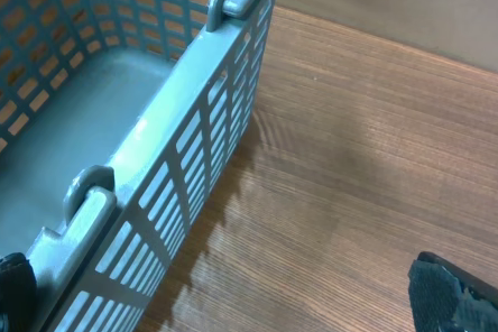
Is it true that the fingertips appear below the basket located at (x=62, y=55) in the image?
Yes
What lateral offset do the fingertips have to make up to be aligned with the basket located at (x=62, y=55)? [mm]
Left 199mm
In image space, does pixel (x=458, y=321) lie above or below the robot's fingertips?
Below
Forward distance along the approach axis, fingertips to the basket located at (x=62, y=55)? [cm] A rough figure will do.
38cm
